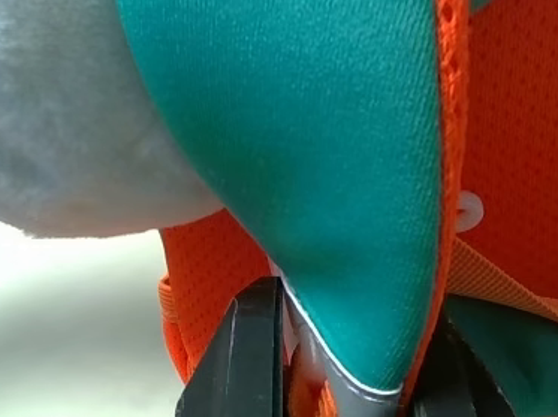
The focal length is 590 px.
Query: What is the depth value of point (521, 325)?
A) 38 centimeters
B) 22 centimeters
C) 13 centimeters
Result: C) 13 centimeters
Query: What's the depth to point (471, 190)?
A) 14 centimeters
B) 9 centimeters
Result: A) 14 centimeters
Query: dist point (410, 411) to point (471, 190)?
A) 13 centimeters
B) 4 centimeters
C) 7 centimeters
D) 2 centimeters
Result: C) 7 centimeters
